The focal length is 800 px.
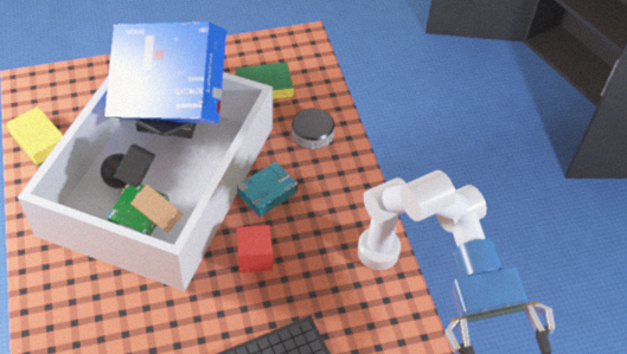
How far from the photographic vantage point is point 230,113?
5.267ft

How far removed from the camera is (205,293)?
138.7cm

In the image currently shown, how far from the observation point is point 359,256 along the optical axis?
1.431 meters

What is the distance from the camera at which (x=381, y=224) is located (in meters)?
1.338

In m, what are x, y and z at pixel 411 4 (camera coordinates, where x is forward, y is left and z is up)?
(2.892, -0.354, 0.623)

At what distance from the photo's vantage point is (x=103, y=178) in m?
1.470

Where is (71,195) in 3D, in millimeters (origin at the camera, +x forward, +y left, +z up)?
(1493, 452, -36)

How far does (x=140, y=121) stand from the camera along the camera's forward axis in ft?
4.736

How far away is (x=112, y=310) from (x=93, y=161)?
1.068ft

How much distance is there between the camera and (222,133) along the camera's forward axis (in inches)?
62.95

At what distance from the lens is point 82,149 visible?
1.483m

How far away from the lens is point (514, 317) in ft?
7.069

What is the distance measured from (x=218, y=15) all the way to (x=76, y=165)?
144.8 centimetres

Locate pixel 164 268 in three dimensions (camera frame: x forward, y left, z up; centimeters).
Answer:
(134.7, 25.1, -15.3)
